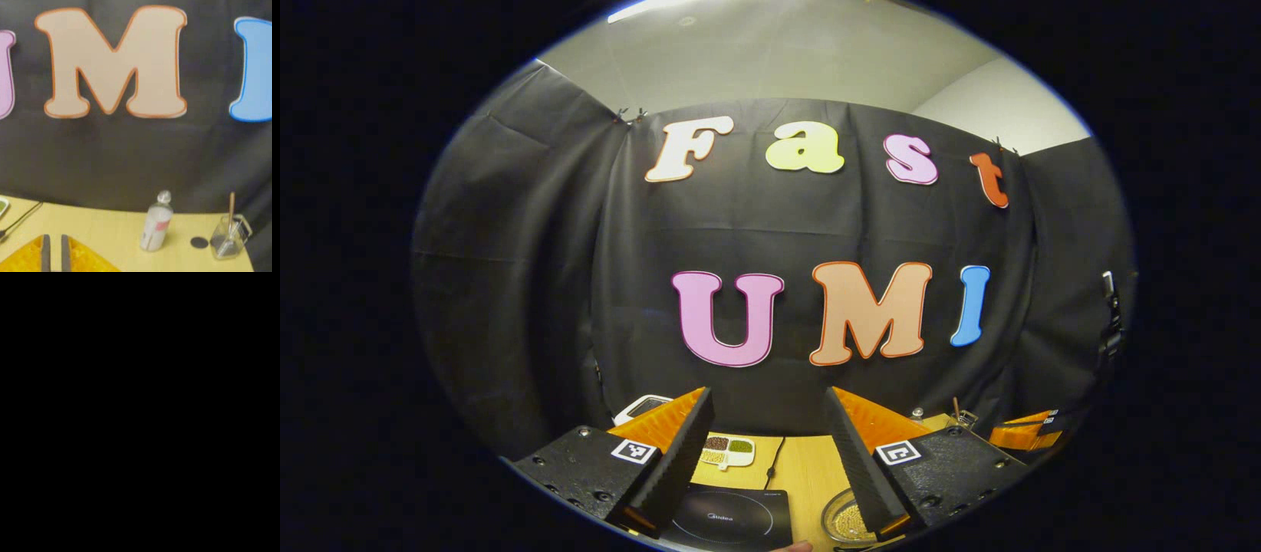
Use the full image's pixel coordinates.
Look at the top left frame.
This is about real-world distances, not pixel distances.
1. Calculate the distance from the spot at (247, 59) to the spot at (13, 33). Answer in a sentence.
It comes to 61.0 cm.
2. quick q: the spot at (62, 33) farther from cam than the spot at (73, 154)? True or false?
false
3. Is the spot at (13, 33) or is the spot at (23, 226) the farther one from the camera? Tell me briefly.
Probably the spot at (23, 226).
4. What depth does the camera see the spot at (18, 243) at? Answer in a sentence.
The depth is 53.6 cm.
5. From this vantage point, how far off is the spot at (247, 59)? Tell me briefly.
Close to 55.5 cm.
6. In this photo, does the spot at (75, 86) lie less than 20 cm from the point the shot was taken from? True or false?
false
